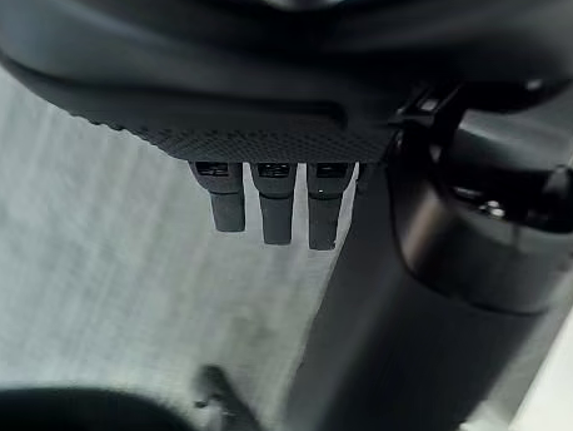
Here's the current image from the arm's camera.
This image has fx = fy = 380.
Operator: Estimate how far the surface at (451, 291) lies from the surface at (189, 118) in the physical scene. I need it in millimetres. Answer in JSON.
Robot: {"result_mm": 56}
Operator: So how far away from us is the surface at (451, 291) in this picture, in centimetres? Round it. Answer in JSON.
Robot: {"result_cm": 7}
